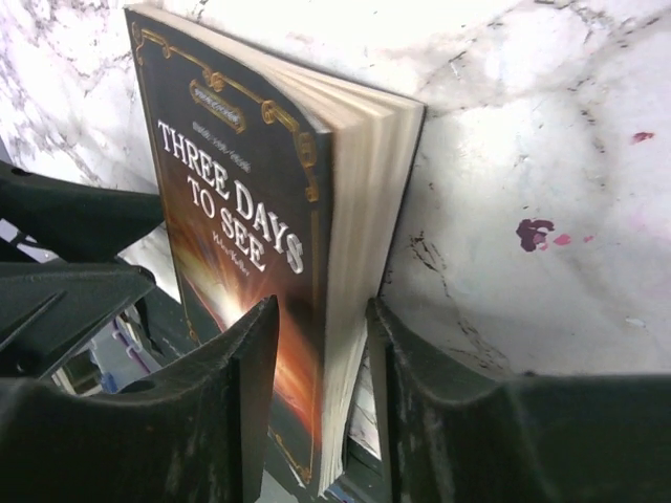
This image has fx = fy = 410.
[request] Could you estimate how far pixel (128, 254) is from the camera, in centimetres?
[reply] 34.2 cm
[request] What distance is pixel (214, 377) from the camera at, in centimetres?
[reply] 7.9 cm
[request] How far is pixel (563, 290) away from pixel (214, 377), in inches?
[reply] 3.3 in
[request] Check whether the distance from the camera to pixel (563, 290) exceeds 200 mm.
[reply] no
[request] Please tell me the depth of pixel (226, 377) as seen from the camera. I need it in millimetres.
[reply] 83 mm
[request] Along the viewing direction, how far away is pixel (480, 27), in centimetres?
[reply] 8.9 cm
